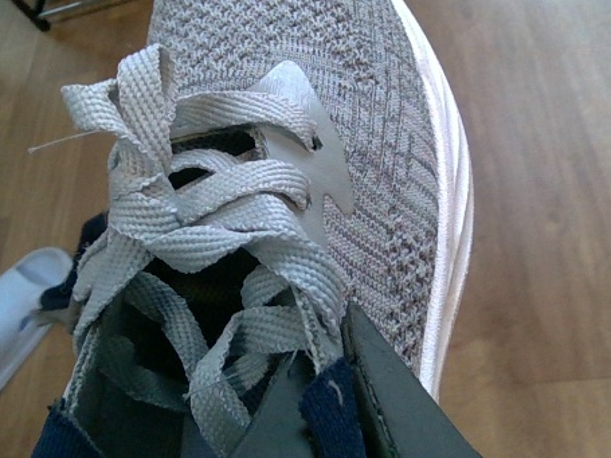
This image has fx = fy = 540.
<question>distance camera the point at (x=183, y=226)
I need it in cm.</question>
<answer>9.6 centimetres</answer>
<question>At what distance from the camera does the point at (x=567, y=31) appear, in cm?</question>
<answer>63.8 centimetres</answer>
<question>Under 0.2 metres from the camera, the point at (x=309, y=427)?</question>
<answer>yes</answer>
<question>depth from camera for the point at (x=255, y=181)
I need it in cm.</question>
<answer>9.9 centimetres</answer>
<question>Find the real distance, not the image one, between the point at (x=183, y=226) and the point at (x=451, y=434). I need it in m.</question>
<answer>0.056 metres</answer>
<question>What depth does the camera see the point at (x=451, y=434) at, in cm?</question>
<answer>6.7 centimetres</answer>
